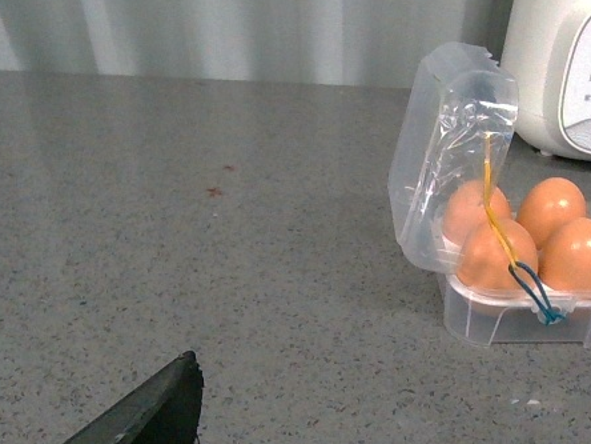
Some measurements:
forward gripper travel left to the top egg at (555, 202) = 7.8 inches
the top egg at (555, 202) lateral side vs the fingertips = right
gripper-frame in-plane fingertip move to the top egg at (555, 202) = right: 3.8 inches, then down: 2.0 inches
